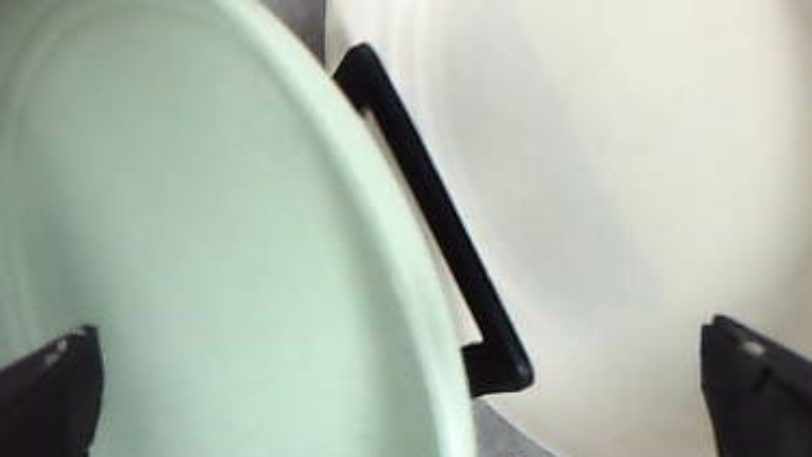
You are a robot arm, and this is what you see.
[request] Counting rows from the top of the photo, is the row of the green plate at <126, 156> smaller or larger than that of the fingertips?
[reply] smaller
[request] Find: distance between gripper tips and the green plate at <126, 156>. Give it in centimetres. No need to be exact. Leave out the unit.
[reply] 14
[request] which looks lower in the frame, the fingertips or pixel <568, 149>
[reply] the fingertips
